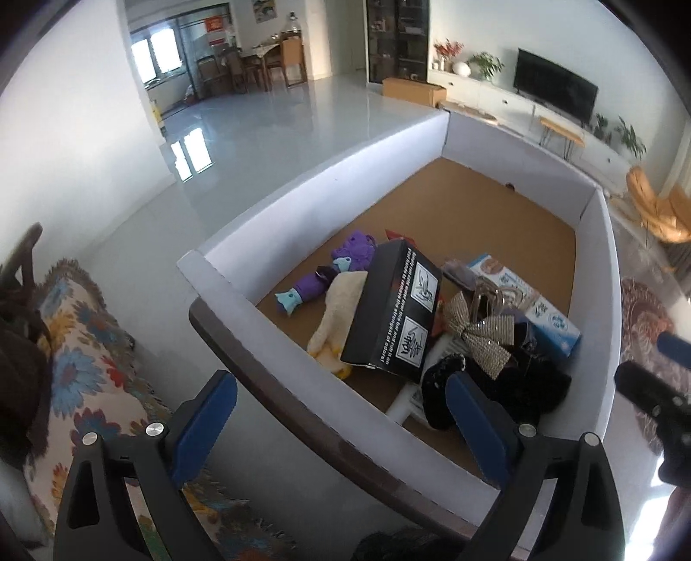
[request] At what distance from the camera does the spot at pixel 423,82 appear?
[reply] around 203.6 centimeters
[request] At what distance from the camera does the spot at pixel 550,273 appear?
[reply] around 23.8 centimeters
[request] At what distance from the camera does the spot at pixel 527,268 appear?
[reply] around 24.3 centimeters
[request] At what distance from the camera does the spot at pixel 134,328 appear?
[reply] around 89.1 centimeters
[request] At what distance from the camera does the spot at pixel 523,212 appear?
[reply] around 29.7 centimeters
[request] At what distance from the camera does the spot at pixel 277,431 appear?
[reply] around 71.0 centimeters
